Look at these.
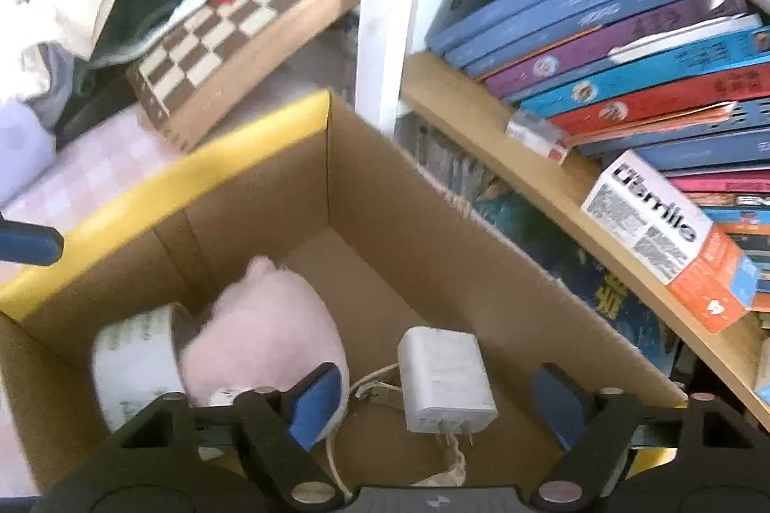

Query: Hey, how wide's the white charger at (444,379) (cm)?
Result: 4.5 centimeters.
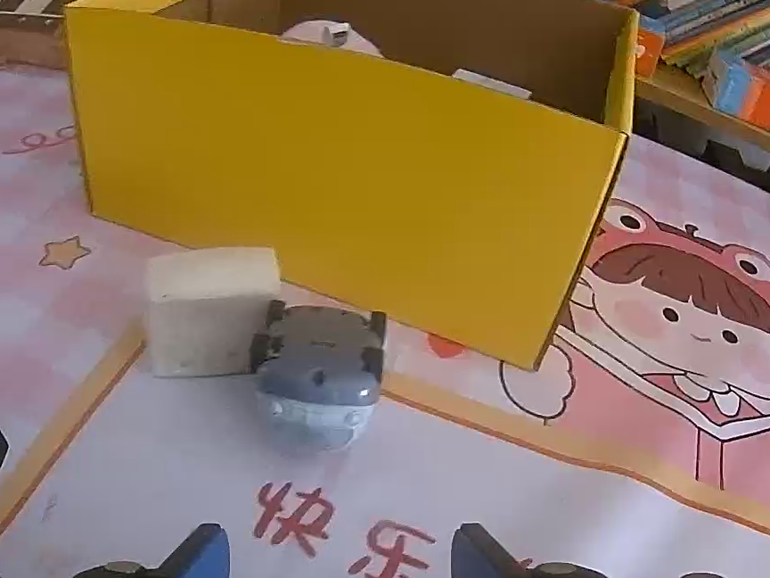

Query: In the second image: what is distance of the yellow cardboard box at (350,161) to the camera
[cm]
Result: 24.4 centimeters.
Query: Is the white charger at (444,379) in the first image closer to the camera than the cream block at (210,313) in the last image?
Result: Yes.
